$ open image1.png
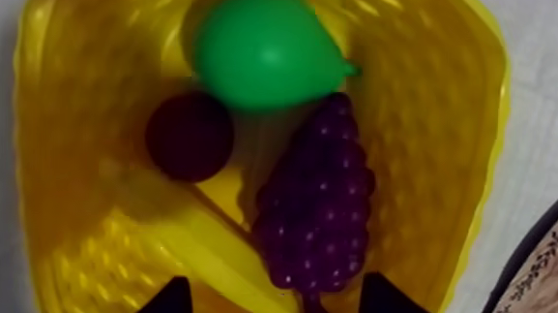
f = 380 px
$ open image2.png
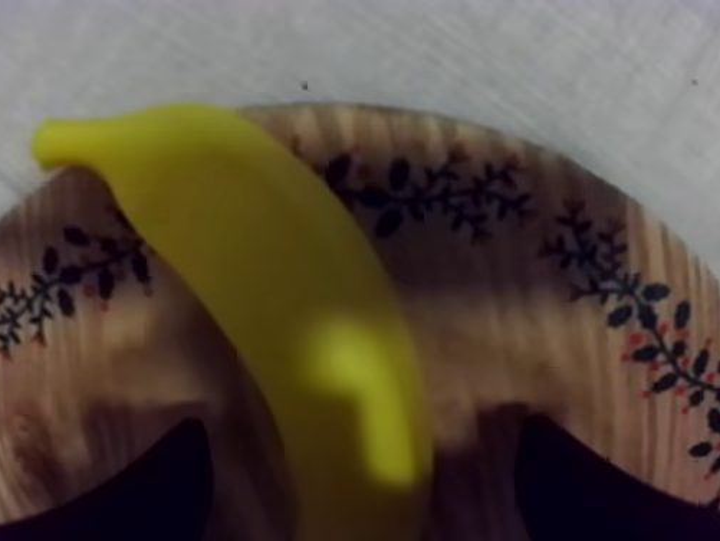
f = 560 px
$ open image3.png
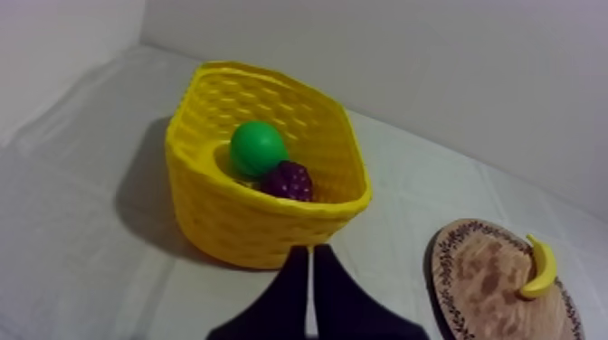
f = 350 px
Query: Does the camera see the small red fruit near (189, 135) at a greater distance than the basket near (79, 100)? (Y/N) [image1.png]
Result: Y
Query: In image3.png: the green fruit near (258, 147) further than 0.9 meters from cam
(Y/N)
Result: N
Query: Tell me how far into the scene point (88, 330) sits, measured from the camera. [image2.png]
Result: approx. 0.136 meters
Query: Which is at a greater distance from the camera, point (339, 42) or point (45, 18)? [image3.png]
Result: point (339, 42)
